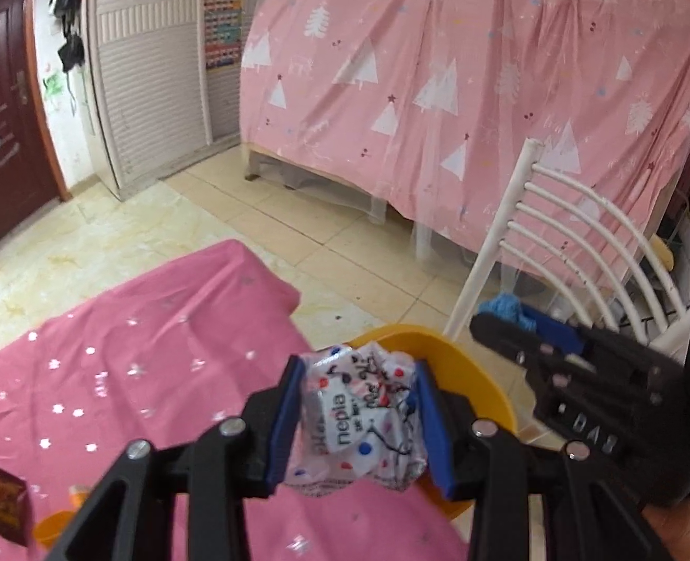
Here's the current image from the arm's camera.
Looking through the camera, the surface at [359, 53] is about 1.114 meters away.
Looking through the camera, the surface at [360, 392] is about 0.103 meters away.
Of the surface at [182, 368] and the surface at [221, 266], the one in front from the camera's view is the surface at [182, 368].
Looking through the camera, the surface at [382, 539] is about 0.141 meters away.
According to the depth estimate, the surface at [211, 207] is 1.663 meters from the camera.
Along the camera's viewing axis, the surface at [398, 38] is 1.009 meters out.
